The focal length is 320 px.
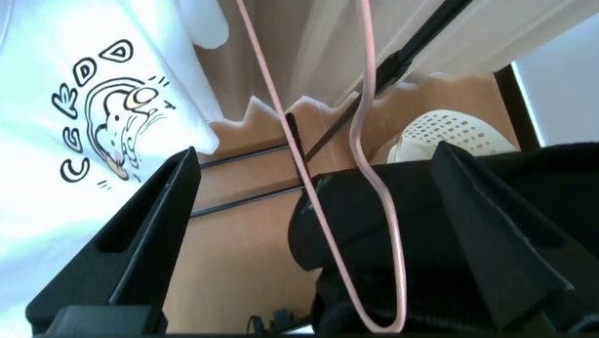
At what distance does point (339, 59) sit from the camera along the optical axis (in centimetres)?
92.0

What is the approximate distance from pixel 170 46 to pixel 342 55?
1.928 feet

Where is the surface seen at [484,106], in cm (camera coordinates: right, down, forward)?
(81.7, -27.2, 139.6)

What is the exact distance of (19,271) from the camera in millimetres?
292

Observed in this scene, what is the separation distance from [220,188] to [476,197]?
1092mm

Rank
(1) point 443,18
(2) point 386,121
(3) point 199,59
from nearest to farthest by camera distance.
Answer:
(1) point 443,18, (3) point 199,59, (2) point 386,121

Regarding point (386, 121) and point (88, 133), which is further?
point (386, 121)

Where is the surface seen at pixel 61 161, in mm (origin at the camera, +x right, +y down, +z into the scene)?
(-226, -7, 297)

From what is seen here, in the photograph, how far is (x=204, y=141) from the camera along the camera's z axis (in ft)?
2.342

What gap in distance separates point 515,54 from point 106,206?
1.488 m

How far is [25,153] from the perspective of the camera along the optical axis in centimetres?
26.1

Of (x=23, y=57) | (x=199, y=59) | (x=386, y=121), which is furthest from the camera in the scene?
(x=386, y=121)

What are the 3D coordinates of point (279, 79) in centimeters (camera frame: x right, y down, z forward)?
(-5.5, -25.9, 92.6)

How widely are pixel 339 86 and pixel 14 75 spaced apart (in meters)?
0.953

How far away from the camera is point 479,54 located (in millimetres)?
1203

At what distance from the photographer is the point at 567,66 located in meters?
1.136

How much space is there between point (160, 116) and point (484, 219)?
524 mm

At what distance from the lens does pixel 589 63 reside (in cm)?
106.6

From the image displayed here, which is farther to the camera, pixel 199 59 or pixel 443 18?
pixel 199 59

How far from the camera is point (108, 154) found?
1.307 ft

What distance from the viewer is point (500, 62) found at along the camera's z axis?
1.321 m

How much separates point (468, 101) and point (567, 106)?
1.115ft

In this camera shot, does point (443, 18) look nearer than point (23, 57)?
No
